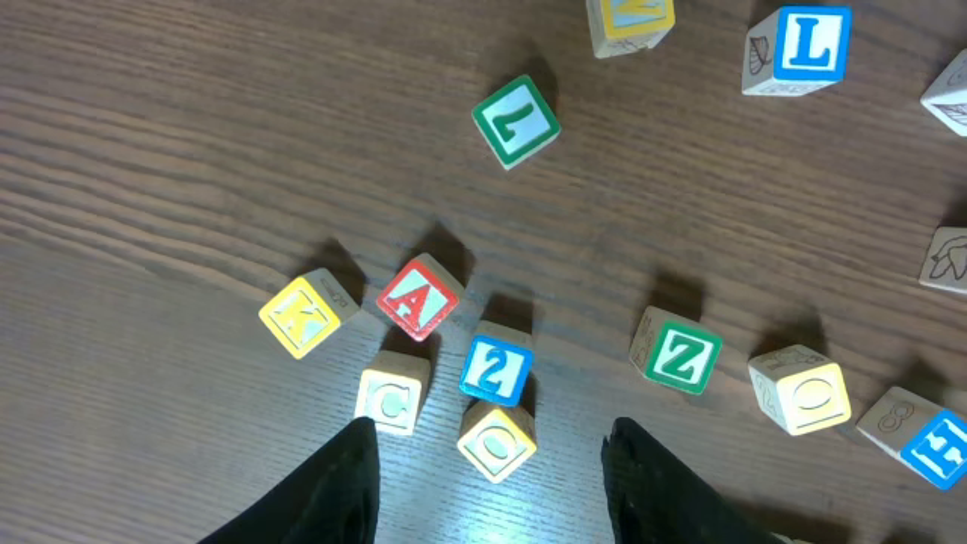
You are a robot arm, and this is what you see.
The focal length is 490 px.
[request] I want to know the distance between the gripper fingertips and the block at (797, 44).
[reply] about 217 mm
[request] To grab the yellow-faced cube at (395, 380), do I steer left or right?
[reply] left
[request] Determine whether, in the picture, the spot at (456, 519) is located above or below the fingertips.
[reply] below
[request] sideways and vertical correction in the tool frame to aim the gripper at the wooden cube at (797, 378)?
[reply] right by 145 mm and down by 72 mm
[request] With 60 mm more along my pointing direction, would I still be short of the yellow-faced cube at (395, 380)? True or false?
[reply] true
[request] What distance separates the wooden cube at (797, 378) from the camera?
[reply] about 227 mm
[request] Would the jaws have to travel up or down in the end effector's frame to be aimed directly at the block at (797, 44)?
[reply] up
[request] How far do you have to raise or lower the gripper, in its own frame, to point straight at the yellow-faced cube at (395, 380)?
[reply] down by 78 mm
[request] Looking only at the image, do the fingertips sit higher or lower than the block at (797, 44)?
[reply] lower
